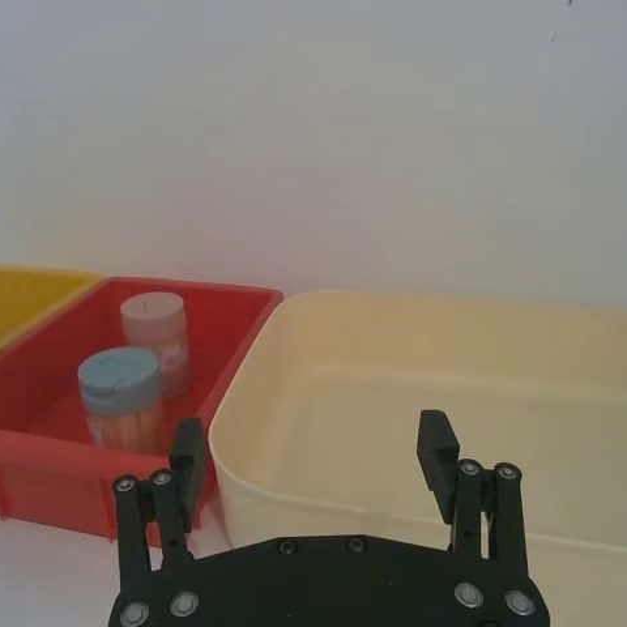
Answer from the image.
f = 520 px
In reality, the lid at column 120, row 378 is 5 centimeters wide.
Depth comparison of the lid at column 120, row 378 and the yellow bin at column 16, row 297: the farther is the yellow bin.
